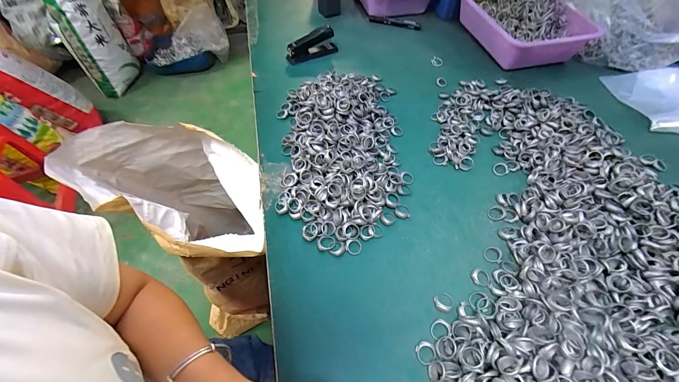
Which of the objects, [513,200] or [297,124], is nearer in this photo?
[513,200]

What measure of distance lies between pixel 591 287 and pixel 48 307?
53.3 centimetres

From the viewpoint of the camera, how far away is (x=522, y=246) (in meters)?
0.39

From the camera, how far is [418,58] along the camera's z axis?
699 millimetres

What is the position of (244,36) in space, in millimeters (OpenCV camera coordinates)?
(-738, -1195, 2270)

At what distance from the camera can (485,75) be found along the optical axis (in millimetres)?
655

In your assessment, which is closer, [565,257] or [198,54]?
[565,257]

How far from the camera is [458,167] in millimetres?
494

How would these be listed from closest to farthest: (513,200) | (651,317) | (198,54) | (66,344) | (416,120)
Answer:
1. (66,344)
2. (651,317)
3. (513,200)
4. (416,120)
5. (198,54)

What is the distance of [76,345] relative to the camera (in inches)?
8.16

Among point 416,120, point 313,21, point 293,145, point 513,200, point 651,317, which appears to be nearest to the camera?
point 651,317

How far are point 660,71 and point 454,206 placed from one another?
645 mm

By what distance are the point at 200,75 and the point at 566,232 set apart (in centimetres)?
224.2

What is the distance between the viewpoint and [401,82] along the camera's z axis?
2.122 ft

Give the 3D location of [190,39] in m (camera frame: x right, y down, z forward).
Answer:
(-1.019, -1.036, 2.005)

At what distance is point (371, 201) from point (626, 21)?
2.568ft

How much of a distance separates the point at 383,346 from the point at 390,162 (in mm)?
276

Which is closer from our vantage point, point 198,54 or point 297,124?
point 297,124

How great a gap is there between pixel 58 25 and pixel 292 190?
2352 mm

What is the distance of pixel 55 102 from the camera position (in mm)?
1515

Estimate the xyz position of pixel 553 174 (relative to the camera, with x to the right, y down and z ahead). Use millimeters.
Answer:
(336, -26, 459)

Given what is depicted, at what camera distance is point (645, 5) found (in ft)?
2.27

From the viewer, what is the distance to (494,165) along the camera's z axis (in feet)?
1.64
